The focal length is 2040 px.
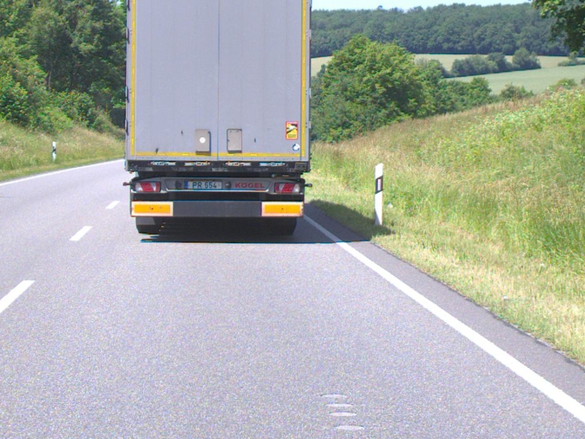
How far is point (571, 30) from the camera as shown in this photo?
4199 cm

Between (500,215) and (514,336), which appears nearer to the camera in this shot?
(514,336)

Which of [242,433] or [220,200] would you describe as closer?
[242,433]

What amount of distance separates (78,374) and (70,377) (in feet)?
0.19

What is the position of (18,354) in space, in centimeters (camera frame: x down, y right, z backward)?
(93, -189, -1403)

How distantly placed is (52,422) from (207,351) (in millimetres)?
3705

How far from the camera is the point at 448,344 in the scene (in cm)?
1504

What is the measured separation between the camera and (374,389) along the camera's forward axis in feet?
40.5

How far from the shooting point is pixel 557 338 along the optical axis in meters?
15.3

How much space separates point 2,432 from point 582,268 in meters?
14.2

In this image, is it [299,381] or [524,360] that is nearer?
[299,381]

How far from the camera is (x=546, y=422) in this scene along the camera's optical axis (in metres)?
11.0

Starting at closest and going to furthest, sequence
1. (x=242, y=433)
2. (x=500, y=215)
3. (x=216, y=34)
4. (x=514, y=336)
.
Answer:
(x=242, y=433) < (x=514, y=336) < (x=216, y=34) < (x=500, y=215)

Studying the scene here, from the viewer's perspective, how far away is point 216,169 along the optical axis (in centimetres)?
2706

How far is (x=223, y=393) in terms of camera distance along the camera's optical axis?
12051mm

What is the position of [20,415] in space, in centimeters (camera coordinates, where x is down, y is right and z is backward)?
(105, -147, -1098)

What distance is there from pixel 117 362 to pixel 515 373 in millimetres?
2633

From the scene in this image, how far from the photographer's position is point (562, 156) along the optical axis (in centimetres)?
4513

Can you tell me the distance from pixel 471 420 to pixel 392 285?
9429mm

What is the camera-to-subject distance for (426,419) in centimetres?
1119

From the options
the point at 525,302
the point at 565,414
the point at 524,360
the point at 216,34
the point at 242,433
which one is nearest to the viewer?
the point at 242,433

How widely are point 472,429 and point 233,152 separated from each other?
16.6 m

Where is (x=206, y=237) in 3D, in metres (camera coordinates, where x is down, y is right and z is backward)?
(0.27, -1.25, -29.62)
